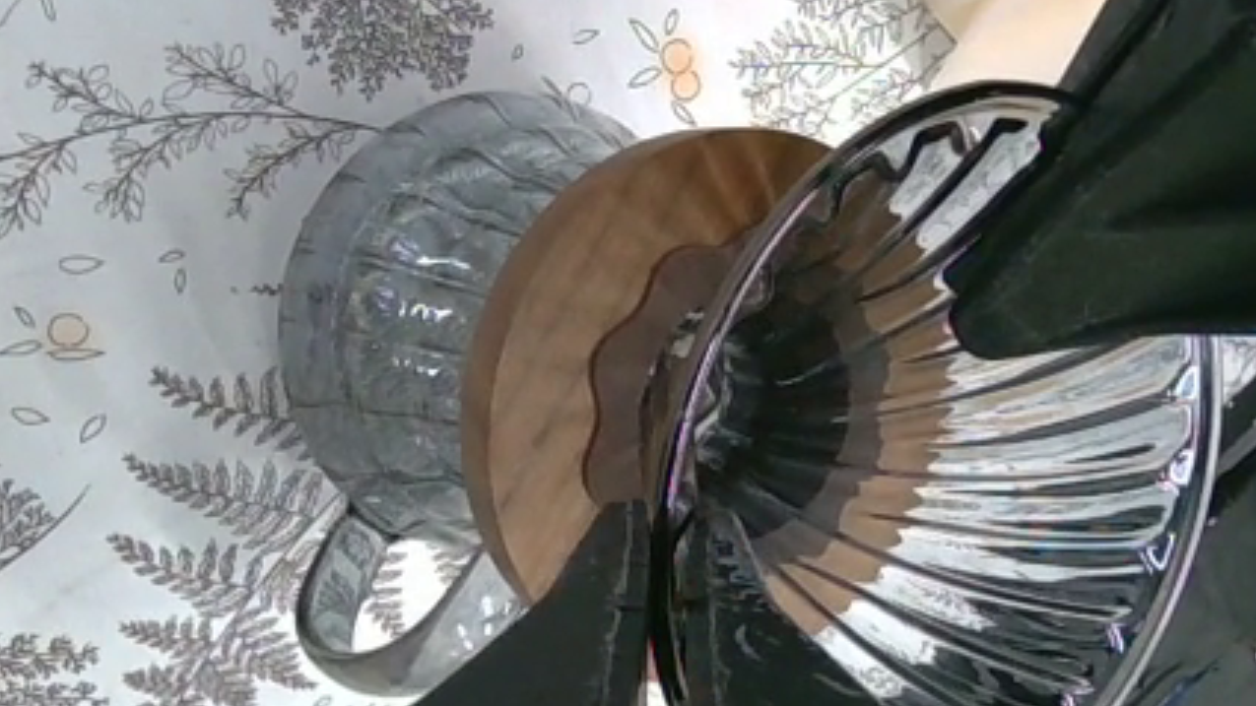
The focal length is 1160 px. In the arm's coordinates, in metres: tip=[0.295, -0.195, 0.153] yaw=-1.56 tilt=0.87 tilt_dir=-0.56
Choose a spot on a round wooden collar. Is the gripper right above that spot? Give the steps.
Round wooden collar: pixel (586, 308)
Where the gripper would land: (526, 469)
Gap right in the image ~ 0.010 m
Gap up in the image ~ 0.025 m
Image right, in the arm's axes = (cos(yaw), sin(yaw)) = (cos(-1.56), sin(-1.56)) = (0.011, -1.000)
Image up, in the arm's axes = (-sin(yaw), cos(yaw)) = (1.000, 0.011)
Move = gap right * image right + gap up * image up = 0.010 * (0.011, -1.000) + 0.025 * (1.000, 0.011) = (0.025, -0.010) m
Target = tip + move = (0.295, -0.195) + (0.025, -0.010) = (0.320, -0.205) m
Distance to move = sqrt(0.025**2 + (-0.010)**2) = 0.027 m
Lined up (within 0.02 m)? 0.027 >= 0.02, so no
